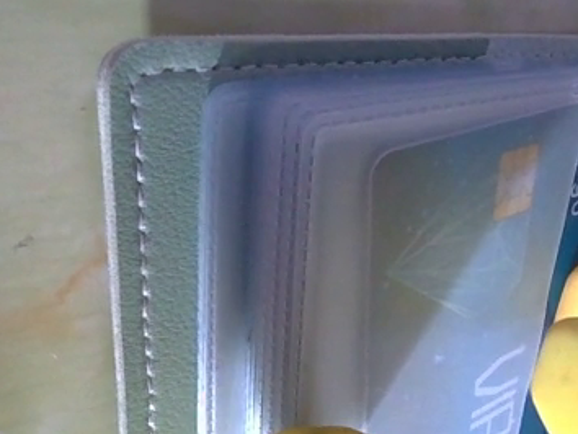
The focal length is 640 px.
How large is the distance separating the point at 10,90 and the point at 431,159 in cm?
5.2

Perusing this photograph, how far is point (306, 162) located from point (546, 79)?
0.043m

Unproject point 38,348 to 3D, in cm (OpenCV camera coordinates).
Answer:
(-3.3, 1.7, 8.5)

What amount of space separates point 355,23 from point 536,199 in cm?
4.0

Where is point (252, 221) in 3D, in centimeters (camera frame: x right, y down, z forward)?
(-0.4, 0.1, 8.0)

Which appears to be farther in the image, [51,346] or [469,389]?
[469,389]

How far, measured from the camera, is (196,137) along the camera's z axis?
0.078 m

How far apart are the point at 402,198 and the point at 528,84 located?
2.7cm

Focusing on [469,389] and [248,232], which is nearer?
[248,232]

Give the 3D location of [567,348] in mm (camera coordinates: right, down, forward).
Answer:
(40, 19, 91)

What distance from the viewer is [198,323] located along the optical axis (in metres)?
0.087

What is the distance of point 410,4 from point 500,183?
0.029 metres

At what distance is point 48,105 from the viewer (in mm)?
74

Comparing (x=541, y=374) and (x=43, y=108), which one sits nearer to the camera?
(x=43, y=108)

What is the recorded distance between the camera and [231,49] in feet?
0.253

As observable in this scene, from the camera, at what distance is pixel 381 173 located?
81mm

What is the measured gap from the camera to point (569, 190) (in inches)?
4.07

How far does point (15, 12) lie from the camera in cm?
6.9

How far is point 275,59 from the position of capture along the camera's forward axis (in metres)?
0.080

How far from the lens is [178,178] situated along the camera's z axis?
7.9cm

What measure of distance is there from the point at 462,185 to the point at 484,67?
1.8 cm
